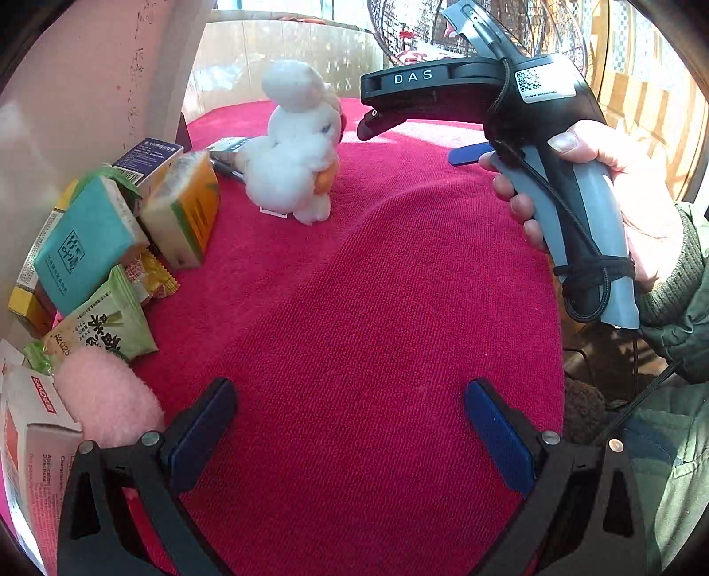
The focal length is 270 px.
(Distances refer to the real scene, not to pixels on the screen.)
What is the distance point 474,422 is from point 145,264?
0.197 metres

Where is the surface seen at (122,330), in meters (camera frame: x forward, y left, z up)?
(0.105, 0.119, -0.016)

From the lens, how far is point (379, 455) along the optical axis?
0.096 meters

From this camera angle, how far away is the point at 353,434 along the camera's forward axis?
0.333 feet

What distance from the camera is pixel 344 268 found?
153 mm

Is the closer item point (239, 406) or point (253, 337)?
point (239, 406)

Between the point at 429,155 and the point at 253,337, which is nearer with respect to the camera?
the point at 253,337

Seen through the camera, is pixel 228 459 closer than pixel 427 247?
Yes

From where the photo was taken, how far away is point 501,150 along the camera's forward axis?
122mm

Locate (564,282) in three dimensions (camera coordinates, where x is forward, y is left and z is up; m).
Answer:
(0.109, -0.110, 0.009)

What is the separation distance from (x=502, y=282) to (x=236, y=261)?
0.542 feet

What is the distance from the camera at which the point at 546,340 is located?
0.405ft

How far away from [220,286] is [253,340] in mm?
45

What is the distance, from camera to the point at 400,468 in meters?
0.092

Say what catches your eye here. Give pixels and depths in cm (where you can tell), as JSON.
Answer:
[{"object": "teal box", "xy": [84, 248]}, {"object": "red cloth", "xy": [355, 288], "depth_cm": 14.5}, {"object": "orange-green box", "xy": [186, 208], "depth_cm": 13.3}, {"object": "white plush rabbit", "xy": [295, 146], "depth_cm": 13.6}, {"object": "green snack packet", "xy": [107, 328]}, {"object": "white-red box", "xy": [36, 434]}]

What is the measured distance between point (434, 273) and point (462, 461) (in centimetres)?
10.2

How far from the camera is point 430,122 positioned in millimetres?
328

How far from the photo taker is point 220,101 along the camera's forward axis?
1.535 ft
